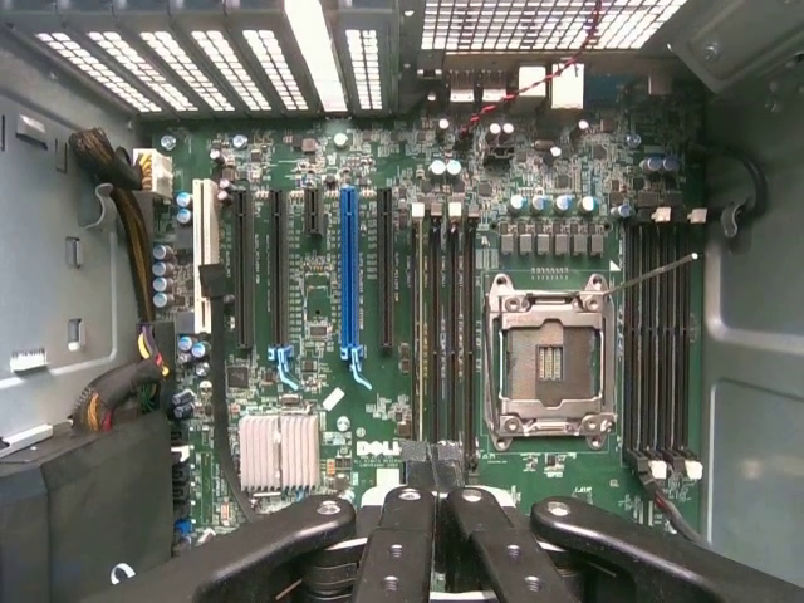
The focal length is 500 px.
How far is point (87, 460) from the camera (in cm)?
19.8
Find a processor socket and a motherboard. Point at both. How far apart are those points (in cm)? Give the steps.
Processor socket: at (548, 338), depth ≈ 28.7 cm
Motherboard: at (349, 333), depth ≈ 28.2 cm
Difference across the image ≈ 11.5 cm
Depth difference = 28.7 - 28.2 = 0.5 cm
Distance = √(difference across the image² + depth difference²) = √(11.5² + 0.5²) = 11.5 cm
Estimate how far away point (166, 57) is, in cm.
21.0
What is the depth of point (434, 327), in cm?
28.8
